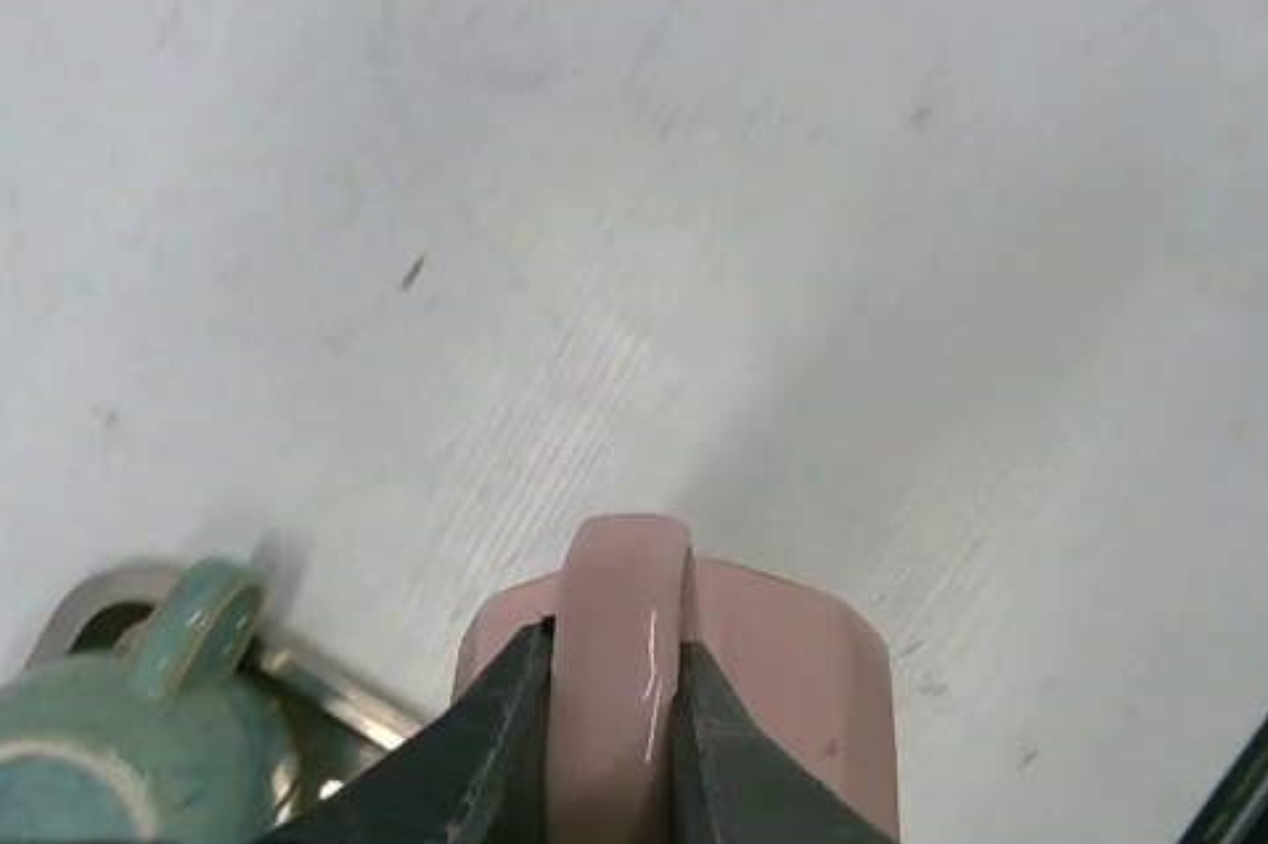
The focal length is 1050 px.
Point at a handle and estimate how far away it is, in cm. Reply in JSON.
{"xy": [194, 638], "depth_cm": 33.0}
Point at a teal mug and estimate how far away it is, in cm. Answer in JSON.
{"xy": [146, 739], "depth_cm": 30.8}
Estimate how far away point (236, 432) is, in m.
0.376
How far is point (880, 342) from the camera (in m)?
0.365
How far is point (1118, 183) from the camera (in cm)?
35.7
